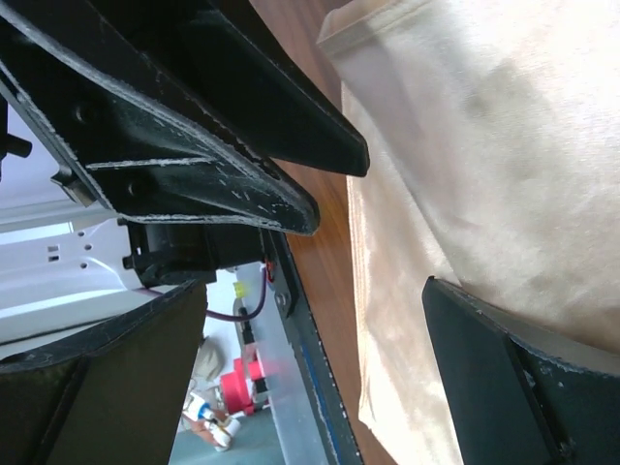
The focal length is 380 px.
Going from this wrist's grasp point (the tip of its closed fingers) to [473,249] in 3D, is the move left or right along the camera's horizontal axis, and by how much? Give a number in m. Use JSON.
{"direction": "right", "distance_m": 0.055}

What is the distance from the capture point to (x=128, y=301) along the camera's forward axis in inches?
91.41

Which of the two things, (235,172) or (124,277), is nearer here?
(235,172)

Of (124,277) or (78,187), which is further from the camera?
(124,277)

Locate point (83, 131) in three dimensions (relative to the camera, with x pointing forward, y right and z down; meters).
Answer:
(0.118, -0.074, -0.034)

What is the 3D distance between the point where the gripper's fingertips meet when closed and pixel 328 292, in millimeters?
156

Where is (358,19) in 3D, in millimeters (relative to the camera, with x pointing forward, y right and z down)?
(171, 19, -99)

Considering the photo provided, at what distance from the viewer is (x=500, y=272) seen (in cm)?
12.2

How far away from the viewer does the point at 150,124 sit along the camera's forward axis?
0.376ft

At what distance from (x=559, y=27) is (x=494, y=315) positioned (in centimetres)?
7.3

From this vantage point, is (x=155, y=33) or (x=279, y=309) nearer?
(x=155, y=33)

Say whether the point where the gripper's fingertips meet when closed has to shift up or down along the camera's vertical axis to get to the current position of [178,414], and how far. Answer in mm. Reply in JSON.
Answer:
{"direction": "down", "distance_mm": 37}

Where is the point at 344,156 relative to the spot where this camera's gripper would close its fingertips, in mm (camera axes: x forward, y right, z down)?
(-28, 10, -44)

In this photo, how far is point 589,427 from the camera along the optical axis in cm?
5.9

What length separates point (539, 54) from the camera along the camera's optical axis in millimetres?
95

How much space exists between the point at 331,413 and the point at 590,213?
32.1cm

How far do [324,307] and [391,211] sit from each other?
0.164 meters

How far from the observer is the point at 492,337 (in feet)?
0.301

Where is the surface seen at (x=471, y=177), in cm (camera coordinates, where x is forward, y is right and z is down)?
(12.6, 5.1, -2.0)

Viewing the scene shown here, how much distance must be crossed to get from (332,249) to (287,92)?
0.168m

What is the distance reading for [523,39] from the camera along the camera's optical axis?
99 mm

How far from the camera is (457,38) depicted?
11.9cm

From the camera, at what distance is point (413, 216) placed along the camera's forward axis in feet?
0.537

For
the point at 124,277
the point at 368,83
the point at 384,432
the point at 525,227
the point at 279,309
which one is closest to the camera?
the point at 525,227

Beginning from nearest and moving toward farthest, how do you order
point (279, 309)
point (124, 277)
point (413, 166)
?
point (413, 166) → point (124, 277) → point (279, 309)

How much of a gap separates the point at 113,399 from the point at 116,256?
12.85 inches

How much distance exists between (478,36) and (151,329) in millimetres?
124
